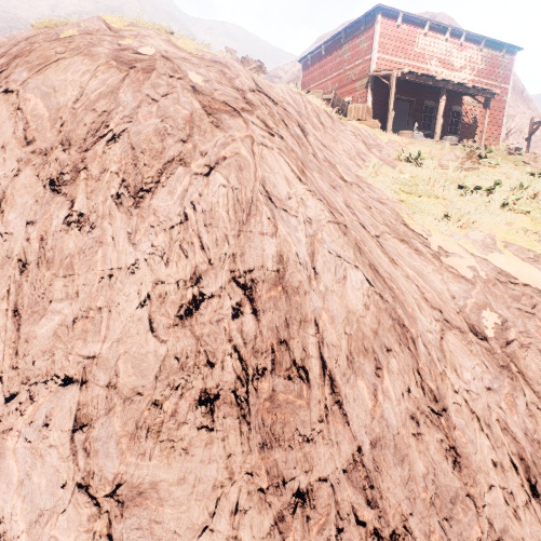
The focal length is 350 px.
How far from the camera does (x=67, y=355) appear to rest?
105 inches

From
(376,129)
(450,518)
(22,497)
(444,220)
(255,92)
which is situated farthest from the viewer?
(376,129)

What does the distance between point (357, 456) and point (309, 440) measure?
0.39 m

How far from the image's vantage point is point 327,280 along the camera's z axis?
10.3 feet

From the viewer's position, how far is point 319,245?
127 inches

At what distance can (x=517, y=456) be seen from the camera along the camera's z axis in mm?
3002

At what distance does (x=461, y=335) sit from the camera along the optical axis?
3.52m

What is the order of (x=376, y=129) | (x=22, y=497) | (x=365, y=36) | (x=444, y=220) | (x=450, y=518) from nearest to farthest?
(x=22, y=497)
(x=450, y=518)
(x=444, y=220)
(x=376, y=129)
(x=365, y=36)

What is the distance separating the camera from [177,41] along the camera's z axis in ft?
18.9

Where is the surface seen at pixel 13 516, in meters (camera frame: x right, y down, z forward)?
(-1.72, 1.64, 2.33)

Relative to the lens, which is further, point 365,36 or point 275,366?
point 365,36

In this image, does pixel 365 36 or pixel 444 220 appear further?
pixel 365 36

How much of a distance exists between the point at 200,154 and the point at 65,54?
269 centimetres

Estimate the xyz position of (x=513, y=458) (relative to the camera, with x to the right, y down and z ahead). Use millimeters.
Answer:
(1978, 1525, 2987)

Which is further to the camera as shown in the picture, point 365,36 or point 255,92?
point 365,36

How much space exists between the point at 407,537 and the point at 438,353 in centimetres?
145

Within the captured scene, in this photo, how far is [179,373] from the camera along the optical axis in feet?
8.76

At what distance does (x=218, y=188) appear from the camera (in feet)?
10.2

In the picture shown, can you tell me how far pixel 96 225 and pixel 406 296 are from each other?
3017mm

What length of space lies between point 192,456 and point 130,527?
57 cm

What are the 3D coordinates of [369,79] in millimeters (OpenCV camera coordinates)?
(5014, -9728, 17235)

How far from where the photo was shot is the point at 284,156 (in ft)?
12.4

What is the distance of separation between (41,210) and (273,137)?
2506mm
